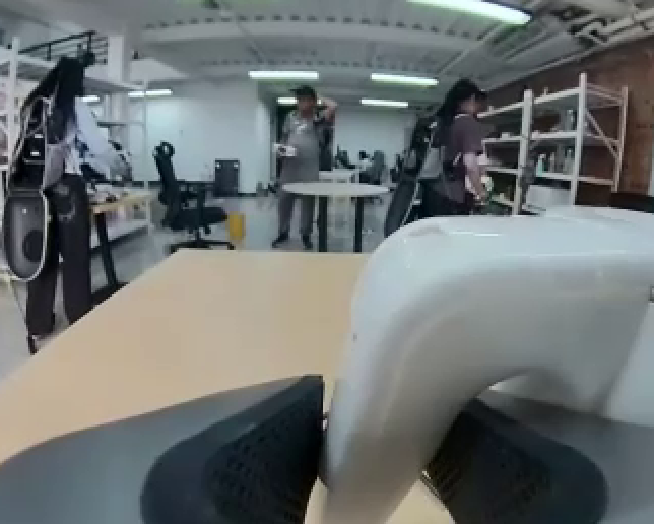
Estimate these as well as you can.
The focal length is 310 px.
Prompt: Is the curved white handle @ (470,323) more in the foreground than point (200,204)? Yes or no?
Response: yes

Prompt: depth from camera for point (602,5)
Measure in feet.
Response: 5.0

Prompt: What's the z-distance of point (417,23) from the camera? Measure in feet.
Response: 10.5

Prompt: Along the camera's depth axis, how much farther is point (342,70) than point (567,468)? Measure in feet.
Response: 14.7

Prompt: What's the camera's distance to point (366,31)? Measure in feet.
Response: 11.2

